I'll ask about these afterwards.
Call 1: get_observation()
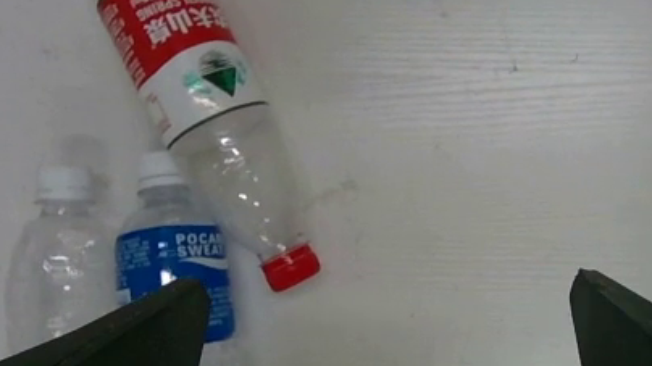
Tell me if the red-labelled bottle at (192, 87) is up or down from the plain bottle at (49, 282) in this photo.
Up.
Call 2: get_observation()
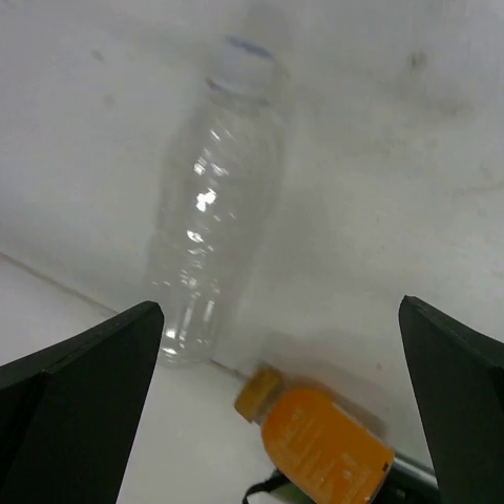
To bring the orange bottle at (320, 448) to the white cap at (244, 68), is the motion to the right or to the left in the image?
Left.
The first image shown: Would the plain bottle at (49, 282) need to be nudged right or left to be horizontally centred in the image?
Right.
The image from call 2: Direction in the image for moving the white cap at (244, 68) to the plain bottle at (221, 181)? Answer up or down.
Down.
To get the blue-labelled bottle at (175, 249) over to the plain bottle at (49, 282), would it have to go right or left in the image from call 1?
Left.
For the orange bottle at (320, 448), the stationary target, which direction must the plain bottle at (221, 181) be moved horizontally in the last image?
Right.
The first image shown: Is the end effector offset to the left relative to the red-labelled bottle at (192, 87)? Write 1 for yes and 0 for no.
0
